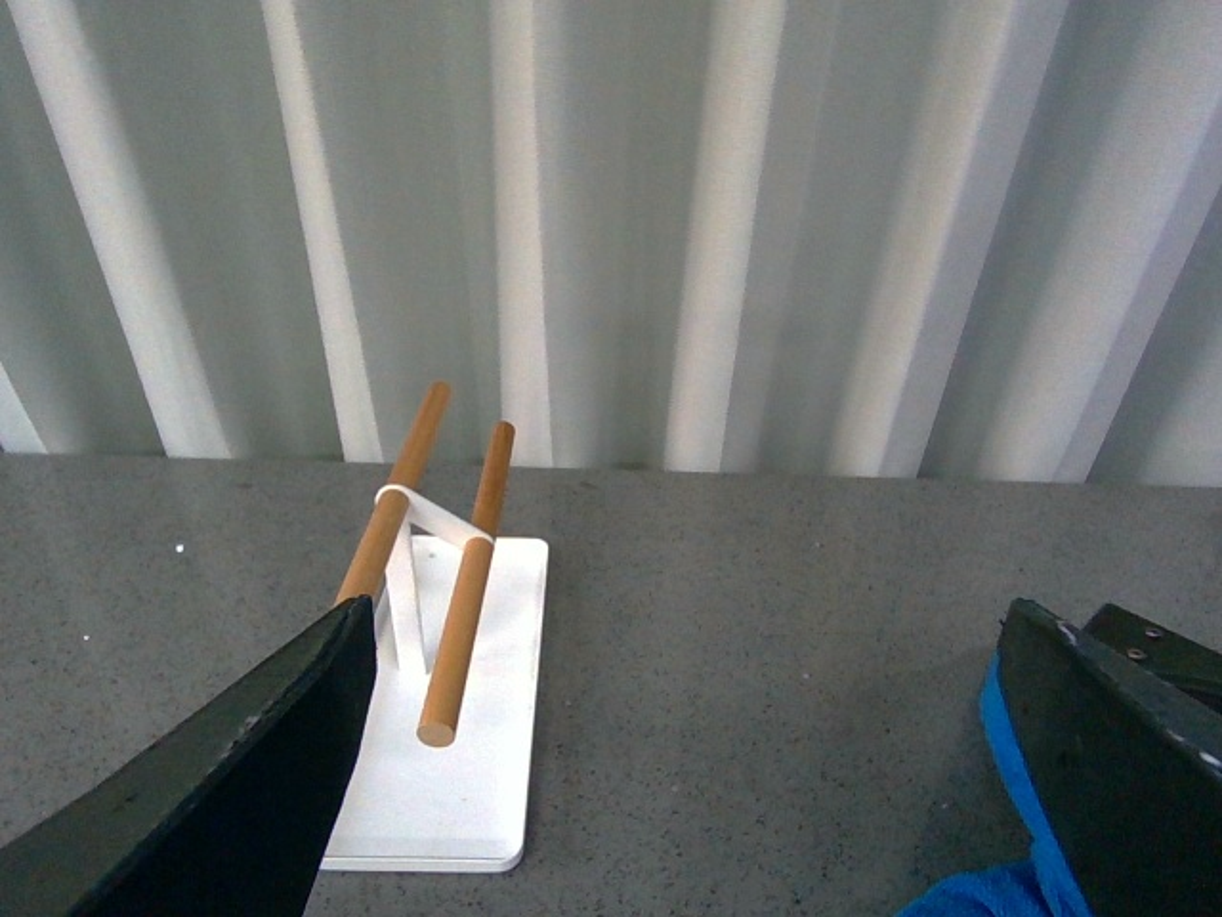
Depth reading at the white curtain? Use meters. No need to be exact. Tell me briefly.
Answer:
Along the camera's viewing axis, the white curtain is 0.60 metres out.
